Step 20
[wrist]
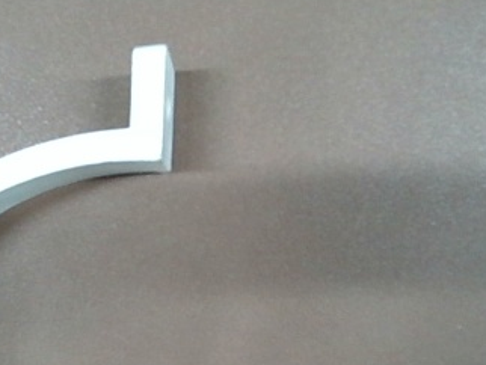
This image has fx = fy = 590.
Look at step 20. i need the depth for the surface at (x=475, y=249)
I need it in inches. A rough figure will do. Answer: Roughly 6in from the viewpoint.
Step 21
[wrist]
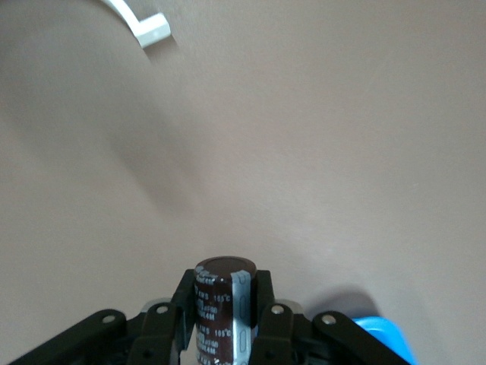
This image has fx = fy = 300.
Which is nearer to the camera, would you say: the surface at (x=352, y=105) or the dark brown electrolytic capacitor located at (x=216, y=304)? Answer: Closer: the dark brown electrolytic capacitor located at (x=216, y=304)
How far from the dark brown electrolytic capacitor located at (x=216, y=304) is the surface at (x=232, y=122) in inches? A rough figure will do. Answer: Estimated: 6in.
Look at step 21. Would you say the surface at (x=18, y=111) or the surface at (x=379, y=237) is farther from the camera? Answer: Looks like the surface at (x=379, y=237).
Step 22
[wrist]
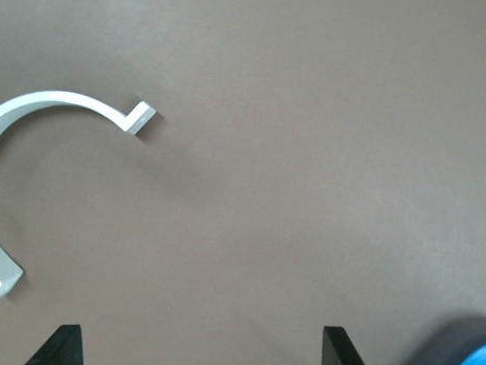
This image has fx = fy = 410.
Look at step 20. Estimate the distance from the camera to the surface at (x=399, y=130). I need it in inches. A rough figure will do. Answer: Somewhere near 6in.
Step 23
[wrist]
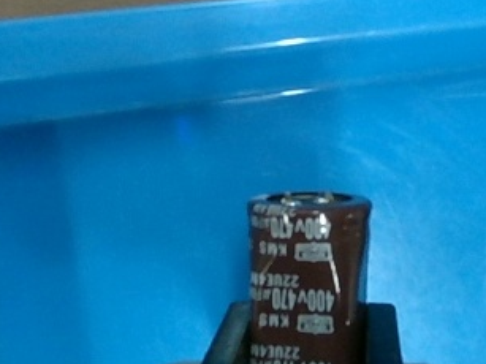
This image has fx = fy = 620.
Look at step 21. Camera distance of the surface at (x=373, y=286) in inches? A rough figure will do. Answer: The camera is 12in from the surface at (x=373, y=286).
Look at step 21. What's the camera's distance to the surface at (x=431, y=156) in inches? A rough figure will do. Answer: That's 11in.
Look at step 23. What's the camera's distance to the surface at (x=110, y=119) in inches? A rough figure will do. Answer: Somewhere near 7in.
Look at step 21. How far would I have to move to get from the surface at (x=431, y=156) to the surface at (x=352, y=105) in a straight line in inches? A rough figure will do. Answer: They're about 4in apart.
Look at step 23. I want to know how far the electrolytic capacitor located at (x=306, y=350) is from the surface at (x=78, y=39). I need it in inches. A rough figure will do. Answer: Close to 3in.
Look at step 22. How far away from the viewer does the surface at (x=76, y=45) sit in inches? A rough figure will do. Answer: 12in or so.
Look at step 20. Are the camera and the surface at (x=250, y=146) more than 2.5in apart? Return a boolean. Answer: True
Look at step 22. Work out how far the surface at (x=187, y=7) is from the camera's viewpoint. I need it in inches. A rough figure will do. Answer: That's 12in.
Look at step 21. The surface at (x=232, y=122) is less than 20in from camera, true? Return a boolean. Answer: True
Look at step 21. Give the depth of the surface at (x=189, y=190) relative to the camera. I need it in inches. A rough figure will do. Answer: 10in from the camera.
